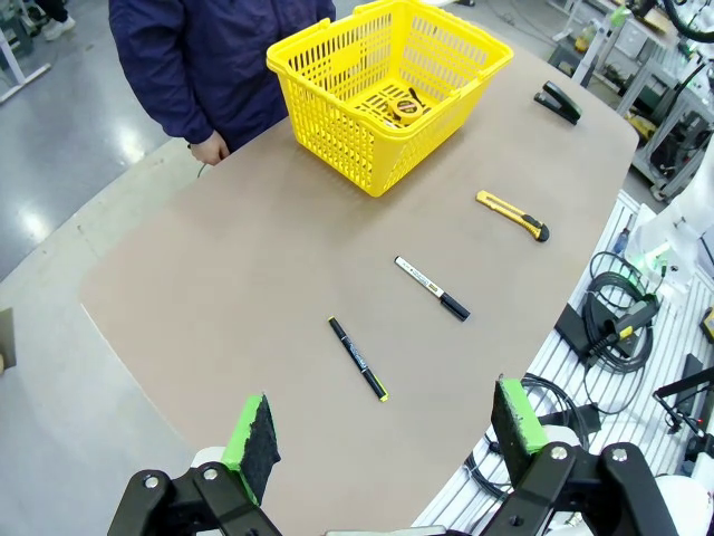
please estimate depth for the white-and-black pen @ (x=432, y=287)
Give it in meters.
About 0.584 meters.
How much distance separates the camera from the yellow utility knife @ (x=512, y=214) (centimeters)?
Approximately 65.8 centimeters.
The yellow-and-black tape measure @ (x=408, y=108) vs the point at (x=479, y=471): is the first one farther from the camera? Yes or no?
Yes.
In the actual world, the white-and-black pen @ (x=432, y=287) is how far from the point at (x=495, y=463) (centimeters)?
The distance is about 33.0 centimeters.
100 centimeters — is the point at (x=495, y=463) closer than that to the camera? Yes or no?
Yes.
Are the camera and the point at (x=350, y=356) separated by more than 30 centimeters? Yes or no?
Yes.
